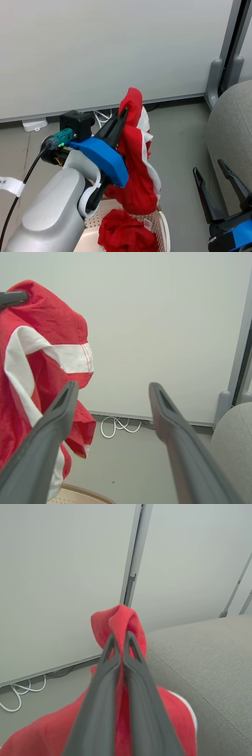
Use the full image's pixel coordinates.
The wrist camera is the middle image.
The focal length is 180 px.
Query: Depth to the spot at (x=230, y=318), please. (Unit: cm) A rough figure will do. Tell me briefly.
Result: The distance from the camera to the spot at (x=230, y=318) is 62 centimetres.
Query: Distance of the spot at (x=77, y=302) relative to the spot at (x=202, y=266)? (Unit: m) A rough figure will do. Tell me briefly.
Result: distance from the spot at (x=202, y=266) to the spot at (x=77, y=302) is roughly 0.45 metres
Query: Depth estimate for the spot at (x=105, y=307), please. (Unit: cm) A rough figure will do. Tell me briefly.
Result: The depth of the spot at (x=105, y=307) is 68 centimetres.
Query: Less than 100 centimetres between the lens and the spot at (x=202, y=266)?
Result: Yes.
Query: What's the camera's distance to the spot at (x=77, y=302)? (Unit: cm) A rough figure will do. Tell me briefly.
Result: Along the camera's viewing axis, the spot at (x=77, y=302) is 69 centimetres out.
